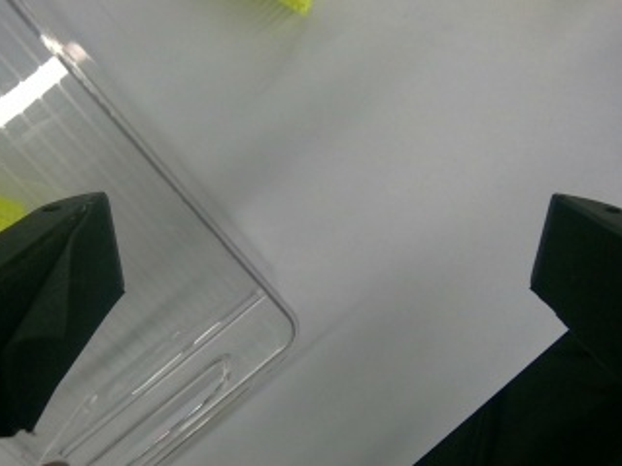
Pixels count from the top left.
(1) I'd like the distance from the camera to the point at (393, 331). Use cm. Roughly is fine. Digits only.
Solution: 23
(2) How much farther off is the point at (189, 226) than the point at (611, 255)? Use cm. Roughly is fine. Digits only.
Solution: 13
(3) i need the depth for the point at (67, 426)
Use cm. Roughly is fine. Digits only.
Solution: 20
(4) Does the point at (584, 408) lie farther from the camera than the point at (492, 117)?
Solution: Yes
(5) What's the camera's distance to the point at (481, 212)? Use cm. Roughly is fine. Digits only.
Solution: 23
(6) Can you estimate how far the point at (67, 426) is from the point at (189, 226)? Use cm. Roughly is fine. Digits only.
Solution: 12
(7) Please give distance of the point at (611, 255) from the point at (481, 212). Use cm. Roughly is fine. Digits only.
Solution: 16
